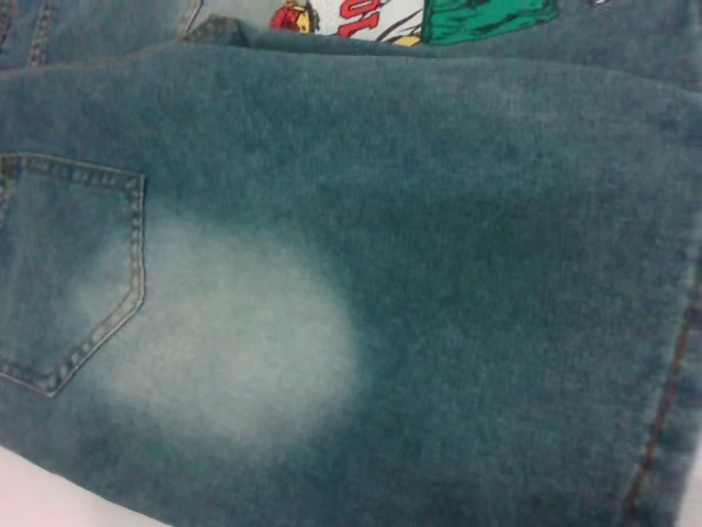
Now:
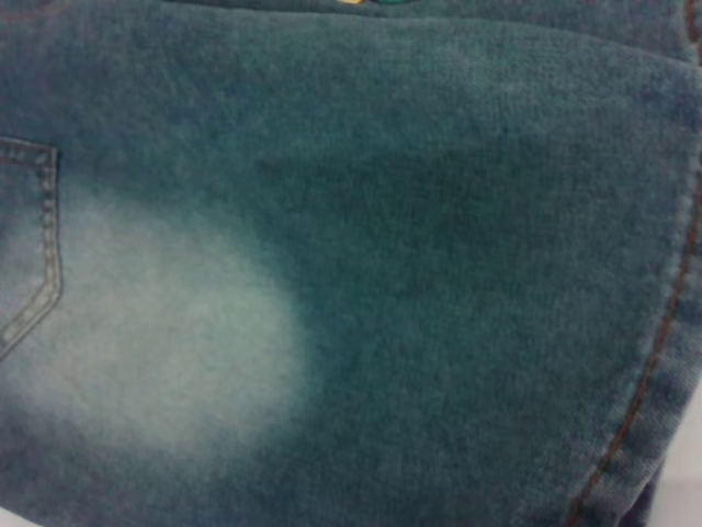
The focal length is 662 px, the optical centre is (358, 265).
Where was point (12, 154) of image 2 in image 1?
[105, 180]
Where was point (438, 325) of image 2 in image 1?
[476, 328]
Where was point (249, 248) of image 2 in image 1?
[310, 260]
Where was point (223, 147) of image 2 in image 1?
[289, 173]
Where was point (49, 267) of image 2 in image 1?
[135, 277]
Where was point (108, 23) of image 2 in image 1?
[196, 66]
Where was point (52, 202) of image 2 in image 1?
[139, 221]
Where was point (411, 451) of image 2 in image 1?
[451, 441]
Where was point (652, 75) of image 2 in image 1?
[669, 105]
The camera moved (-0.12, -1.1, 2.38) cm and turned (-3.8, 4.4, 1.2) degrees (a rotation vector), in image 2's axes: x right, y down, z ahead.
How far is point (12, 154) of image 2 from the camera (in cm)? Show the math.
Same point in image 1: (105, 180)
Lens distortion: small
Without the rotation = (105, 180) rotated by (3.8, -4.4, -1.2) degrees = (39, 137)
Shift in x = 39 − 12 = 27 px
Pixels from centre = 39 − 358 = -319 px
Depth = (focal length × move right − pixels from centre × move ahead) / shift = (662 × (-0.12) − (-319) × 2.38) / 27 = (-79.44 − (-759.22)) / 27 = 679.78 / 27 = 25.2 cm
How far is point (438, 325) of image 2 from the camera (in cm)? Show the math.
Same point in image 1: (476, 328)
Lens distortion: small
Without the rotation = (476, 328) rotated by (3.8, -4.4, -1.2) degrees = (425, 282)
Shift in y = 282 − 325 = -43 px
Pixels from centre = 282 − 265 = 17 px
Depth = (focal length × move down − pixels from centre × move ahead) / shift = (662 × (-1.1) − 17 × 2.38) / (-43) = (-728.2 − 40.46) / (-43) = -768.66 / (-43) = 17.9 cm
